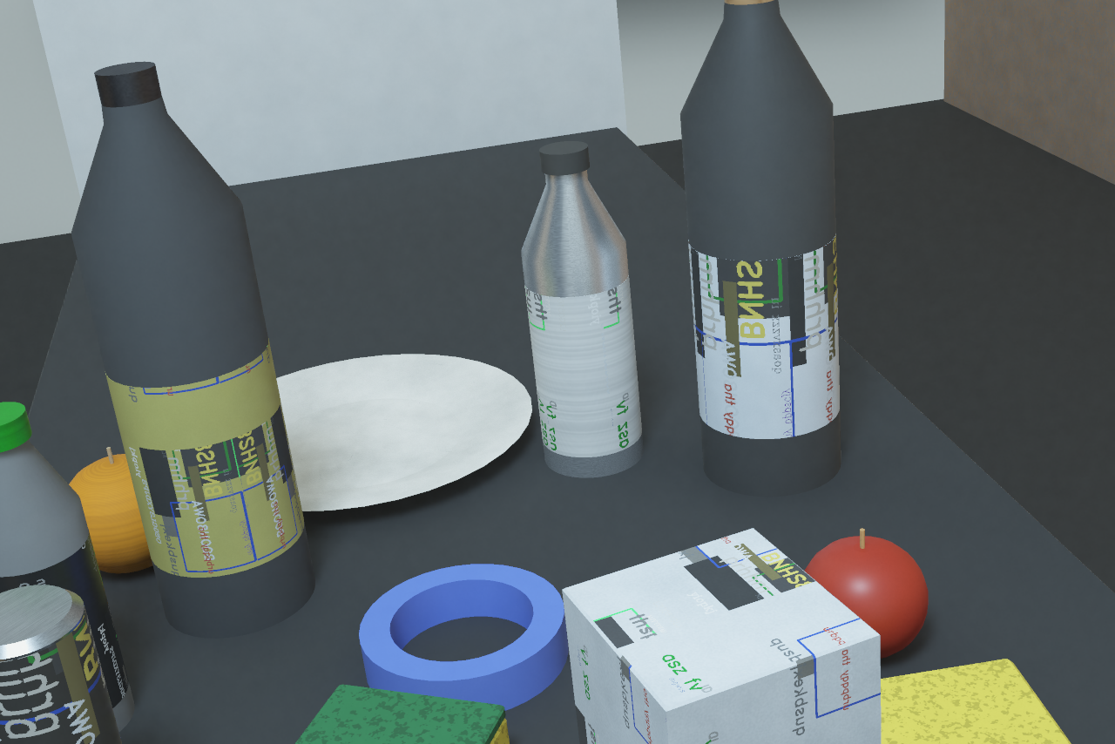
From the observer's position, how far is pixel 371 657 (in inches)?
29.07

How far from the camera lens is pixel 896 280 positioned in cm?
373.2

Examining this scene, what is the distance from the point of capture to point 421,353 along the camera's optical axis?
1.163 meters

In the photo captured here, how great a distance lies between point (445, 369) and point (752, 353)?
307 mm

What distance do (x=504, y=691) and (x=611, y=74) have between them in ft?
3.706

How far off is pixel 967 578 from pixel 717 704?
17.12 inches

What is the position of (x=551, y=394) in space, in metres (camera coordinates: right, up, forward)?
(-0.004, -0.014, 0.927)

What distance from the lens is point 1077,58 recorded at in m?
4.340

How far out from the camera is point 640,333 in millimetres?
1156

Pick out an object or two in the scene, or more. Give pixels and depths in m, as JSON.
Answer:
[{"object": "bottle", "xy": [581, 323], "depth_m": 0.898}]

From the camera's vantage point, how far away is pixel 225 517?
78.3 cm

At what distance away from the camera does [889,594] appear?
0.704m

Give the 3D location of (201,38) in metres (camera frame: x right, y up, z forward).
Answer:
(-0.396, 0.371, 1.614)

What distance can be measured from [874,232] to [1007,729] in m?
3.577

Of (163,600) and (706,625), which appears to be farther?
(163,600)

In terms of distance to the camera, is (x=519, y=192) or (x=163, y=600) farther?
(x=519, y=192)

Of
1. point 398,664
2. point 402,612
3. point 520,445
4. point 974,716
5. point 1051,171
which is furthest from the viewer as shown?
point 1051,171

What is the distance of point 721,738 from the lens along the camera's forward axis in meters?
0.403
